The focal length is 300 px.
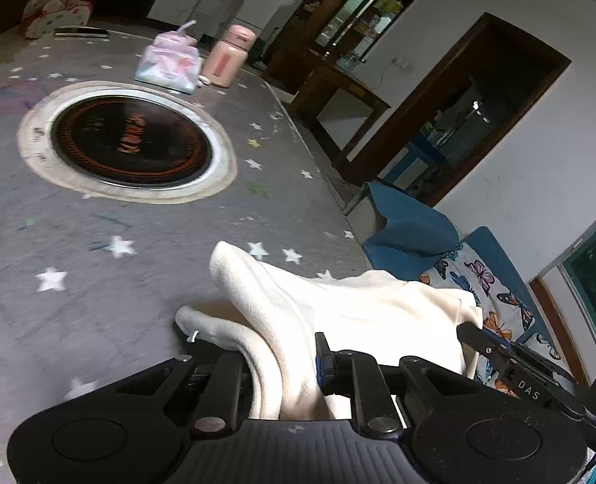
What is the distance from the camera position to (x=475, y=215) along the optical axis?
1.585 metres

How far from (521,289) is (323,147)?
2171 millimetres

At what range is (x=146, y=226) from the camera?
24.6 centimetres

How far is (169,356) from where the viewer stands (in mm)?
183

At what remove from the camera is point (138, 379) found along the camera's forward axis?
2.85 inches

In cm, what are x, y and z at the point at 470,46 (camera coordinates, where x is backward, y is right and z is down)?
(-162.9, 131.7, -154.9)

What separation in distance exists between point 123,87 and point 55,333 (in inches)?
16.86

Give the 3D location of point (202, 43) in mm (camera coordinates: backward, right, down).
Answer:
(-3501, -1393, -2978)

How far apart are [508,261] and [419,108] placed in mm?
1426

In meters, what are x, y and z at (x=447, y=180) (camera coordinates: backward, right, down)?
(-1.779, 0.993, -0.430)

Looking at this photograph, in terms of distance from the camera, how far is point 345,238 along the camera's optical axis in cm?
43.6

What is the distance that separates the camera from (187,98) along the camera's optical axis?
47.1 cm

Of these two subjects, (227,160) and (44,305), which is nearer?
(44,305)

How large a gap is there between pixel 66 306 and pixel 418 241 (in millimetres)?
1326

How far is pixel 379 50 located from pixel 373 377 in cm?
302.4

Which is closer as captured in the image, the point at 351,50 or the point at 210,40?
the point at 351,50

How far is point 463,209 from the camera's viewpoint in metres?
1.655

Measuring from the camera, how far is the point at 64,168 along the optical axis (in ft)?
0.745

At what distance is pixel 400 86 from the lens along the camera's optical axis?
2130 millimetres

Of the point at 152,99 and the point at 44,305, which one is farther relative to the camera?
the point at 152,99

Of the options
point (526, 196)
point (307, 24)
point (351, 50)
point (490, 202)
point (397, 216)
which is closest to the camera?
point (397, 216)

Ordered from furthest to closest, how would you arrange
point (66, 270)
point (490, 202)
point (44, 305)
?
point (490, 202) → point (66, 270) → point (44, 305)

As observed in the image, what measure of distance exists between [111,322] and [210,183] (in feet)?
0.705
